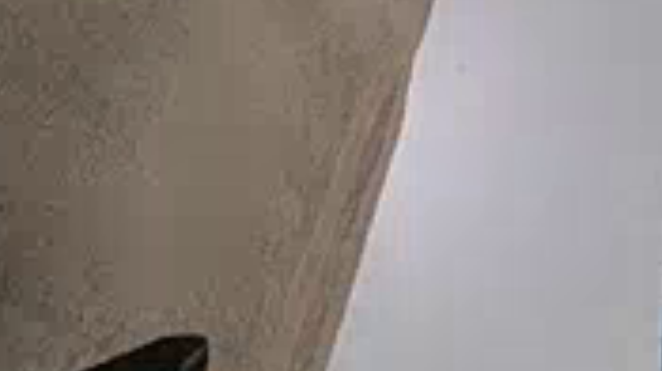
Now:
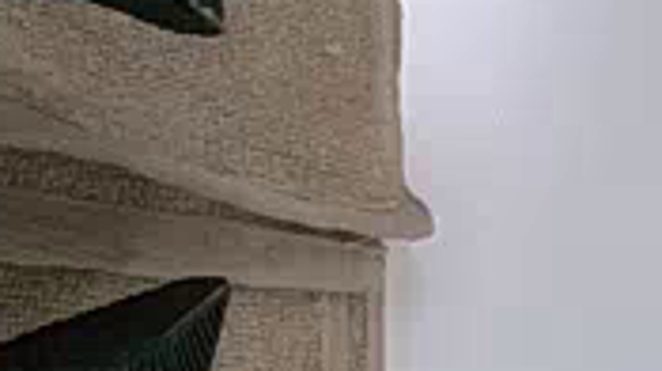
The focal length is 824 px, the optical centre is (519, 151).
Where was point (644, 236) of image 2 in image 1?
[601, 168]
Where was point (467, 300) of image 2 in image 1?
[471, 111]
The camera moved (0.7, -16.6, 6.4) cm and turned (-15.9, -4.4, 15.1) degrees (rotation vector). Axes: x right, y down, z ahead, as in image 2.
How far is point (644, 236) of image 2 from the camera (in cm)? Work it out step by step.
Same point in image 1: (601, 168)
Lens distortion: small
Corrected for the turn = (601, 168) rotated by (15.9, 4.4, -15.1) degrees = (640, -96)
Shift in y = -96 − 236 = -332 px
Pixels from centre = -96 − 151 = -247 px
Depth = (focal length × move down − pixels from centre × move ahead) ÷ shift = (824 × (-16.6) − (-247) × 6.4) ÷ (-332) = (-13678.4 − (-1580.8)) ÷ (-332) = -12097.6 ÷ (-332) = 36.4 cm
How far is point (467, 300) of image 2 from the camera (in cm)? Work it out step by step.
Same point in image 1: (471, 111)
Lens distortion: small
Corrected for the turn = (471, 111) rotated by (15.9, 4.4, -15.1) degrees = (493, -118)
Shift in y = -118 − 300 = -418 px
Pixels from centre = -118 − 151 = -269 px
Depth = (focal length × move down − pixels from centre × move ahead) ÷ shift = (824 × (-16.6) − (-269) × 6.4) ÷ (-418) = (-13678.4 − (-1721.6)) ÷ (-418) = -11956.8 ÷ (-418) = 28.6 cm
